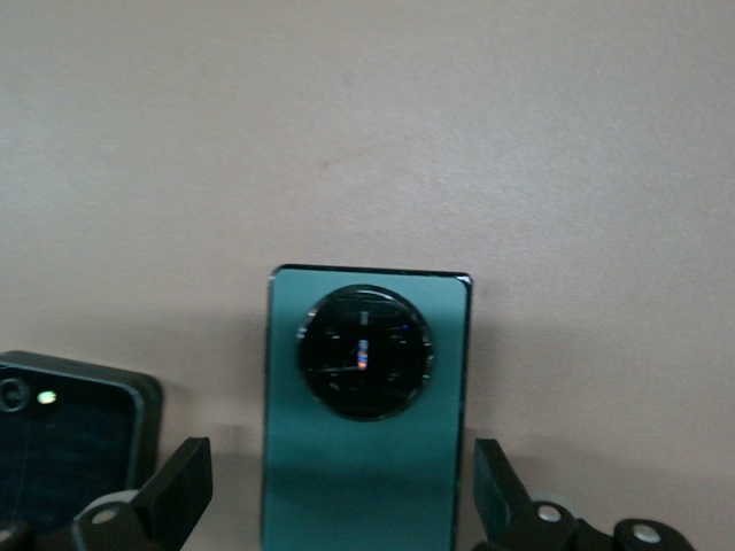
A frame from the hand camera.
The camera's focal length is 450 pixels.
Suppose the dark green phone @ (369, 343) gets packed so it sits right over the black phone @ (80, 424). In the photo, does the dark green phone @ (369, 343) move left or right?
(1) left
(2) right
(1) left

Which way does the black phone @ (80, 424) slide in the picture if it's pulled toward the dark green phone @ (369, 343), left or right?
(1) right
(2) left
(1) right

